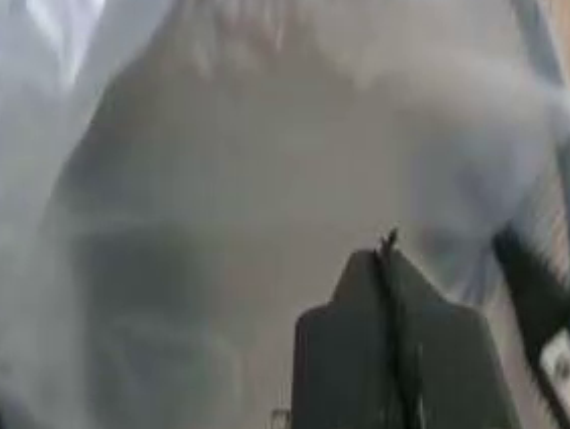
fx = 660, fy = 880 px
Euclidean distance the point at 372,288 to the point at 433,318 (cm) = 1.6
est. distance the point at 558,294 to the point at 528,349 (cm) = 1.7
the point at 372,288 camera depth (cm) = 13.0
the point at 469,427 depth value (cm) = 9.6
